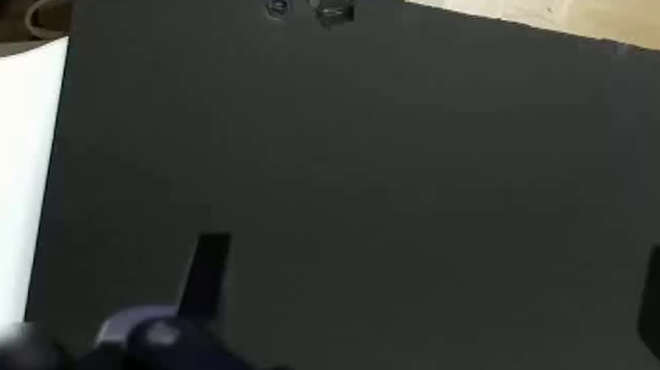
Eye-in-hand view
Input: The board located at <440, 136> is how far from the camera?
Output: 44.9 centimeters or so.
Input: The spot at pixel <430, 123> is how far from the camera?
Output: 44.8 centimeters or so.
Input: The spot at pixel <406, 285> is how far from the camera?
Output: 45.6 centimeters or so.
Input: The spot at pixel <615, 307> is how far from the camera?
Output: 46.2 centimeters or so.
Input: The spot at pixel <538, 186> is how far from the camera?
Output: 45.4 centimeters or so.
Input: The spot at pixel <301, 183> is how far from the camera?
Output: 44.9 centimeters or so.
